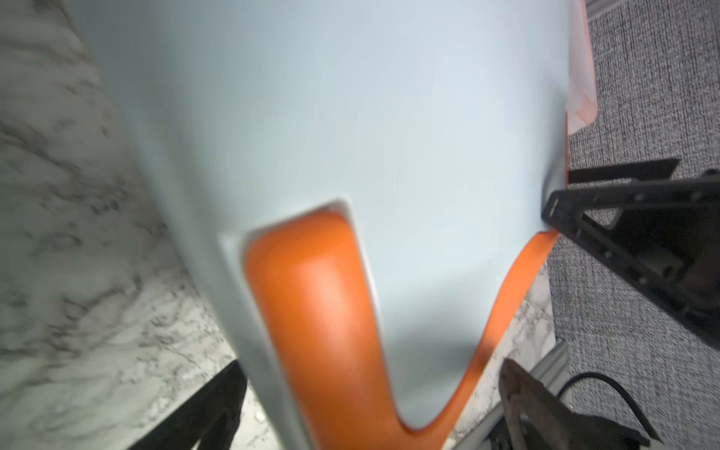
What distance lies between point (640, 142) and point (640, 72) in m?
0.138

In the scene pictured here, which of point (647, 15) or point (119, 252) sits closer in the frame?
point (119, 252)

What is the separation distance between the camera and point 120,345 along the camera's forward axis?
13.6cm

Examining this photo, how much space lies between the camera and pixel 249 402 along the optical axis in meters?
0.174

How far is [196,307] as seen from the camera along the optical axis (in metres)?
0.159

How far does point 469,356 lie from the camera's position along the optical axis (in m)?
0.093

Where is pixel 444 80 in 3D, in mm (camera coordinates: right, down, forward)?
(19, -35, 62)

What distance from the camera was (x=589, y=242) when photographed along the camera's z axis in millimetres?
115

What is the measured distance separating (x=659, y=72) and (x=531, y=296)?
1.632 ft

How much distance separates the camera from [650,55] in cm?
51.7

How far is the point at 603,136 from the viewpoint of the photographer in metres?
0.570

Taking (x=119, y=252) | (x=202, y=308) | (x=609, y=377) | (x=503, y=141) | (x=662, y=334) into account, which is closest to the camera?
(x=503, y=141)

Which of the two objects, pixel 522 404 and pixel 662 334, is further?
pixel 662 334

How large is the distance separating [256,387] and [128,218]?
0.136 m

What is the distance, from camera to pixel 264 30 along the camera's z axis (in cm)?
4.1

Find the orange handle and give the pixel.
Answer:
(311, 311)

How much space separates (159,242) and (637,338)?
0.823 meters

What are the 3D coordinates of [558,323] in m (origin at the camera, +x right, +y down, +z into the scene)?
(0.482, 0.222, 0.636)
